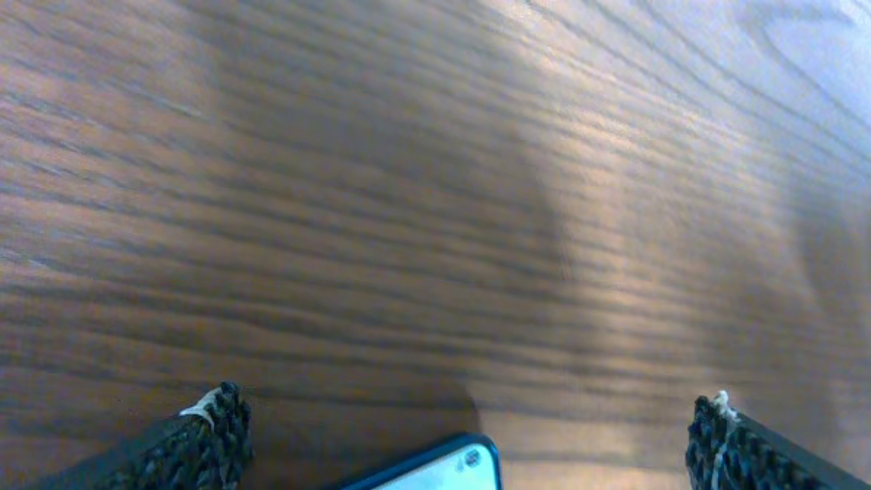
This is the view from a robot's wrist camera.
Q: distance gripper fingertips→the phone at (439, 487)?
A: 0.021 m.
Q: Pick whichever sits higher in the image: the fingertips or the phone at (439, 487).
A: The fingertips.
